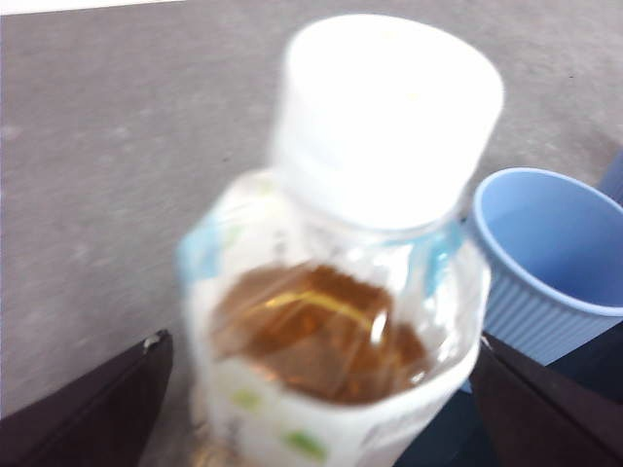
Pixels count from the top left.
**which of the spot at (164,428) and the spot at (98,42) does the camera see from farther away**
The spot at (98,42).

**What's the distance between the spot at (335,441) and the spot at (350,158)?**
It's about 0.068 metres.

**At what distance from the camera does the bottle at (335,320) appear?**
Looks like 0.079 metres.

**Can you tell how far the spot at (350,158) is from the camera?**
Around 0.115 metres.

